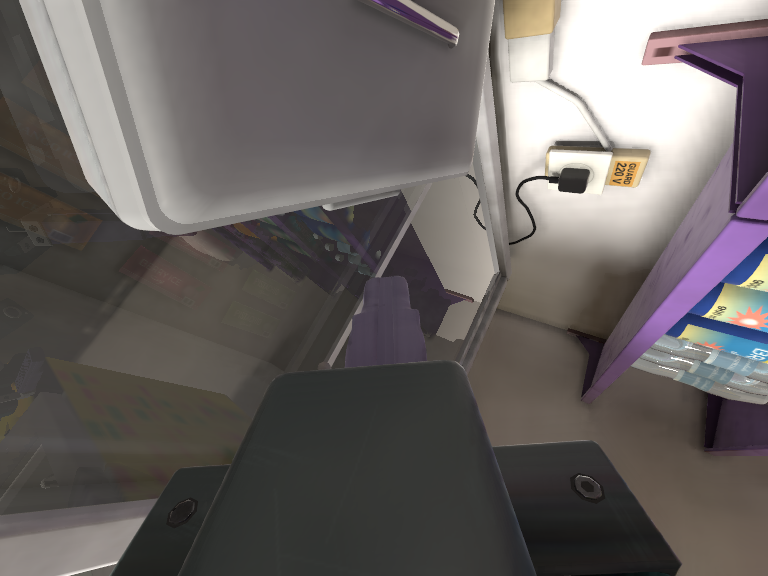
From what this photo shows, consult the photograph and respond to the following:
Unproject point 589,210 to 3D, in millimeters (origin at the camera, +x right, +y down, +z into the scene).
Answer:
(389, -147, 599)

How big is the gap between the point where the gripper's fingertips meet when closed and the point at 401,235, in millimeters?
202

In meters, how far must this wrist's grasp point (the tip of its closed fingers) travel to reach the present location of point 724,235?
0.296

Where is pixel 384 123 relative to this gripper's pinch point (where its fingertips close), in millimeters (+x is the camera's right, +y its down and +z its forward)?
(-1, -86, -7)

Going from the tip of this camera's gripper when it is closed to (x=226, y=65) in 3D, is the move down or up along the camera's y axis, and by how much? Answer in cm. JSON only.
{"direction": "up", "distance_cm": 7.0}

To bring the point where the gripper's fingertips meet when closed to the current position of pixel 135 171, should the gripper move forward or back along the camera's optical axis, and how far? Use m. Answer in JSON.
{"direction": "back", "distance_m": 0.078}

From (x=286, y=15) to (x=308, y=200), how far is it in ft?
0.206

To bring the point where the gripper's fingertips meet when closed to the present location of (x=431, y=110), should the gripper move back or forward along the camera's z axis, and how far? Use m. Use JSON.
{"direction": "forward", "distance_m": 0.024}

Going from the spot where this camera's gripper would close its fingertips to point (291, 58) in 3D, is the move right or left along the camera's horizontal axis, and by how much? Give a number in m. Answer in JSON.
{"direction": "left", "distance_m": 0.034}

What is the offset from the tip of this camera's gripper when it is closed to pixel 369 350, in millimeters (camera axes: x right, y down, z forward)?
(-6, 19, -62)

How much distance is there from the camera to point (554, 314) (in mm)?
1069

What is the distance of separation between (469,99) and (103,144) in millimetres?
217

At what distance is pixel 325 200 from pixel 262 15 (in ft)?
0.224

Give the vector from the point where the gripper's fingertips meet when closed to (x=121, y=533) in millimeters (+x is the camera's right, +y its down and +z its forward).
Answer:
(-160, 146, 22)

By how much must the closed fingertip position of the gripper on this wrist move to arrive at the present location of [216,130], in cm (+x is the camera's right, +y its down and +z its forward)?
(-5.4, -5.1, -6.9)

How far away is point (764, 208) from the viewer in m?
0.227

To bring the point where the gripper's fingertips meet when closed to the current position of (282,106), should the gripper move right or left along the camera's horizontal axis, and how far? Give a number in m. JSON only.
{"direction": "left", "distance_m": 0.038}

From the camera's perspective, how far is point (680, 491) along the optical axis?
0.853m

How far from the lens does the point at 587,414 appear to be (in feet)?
3.295

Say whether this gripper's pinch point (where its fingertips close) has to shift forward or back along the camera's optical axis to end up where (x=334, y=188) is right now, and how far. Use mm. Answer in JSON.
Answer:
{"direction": "back", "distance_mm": 20}
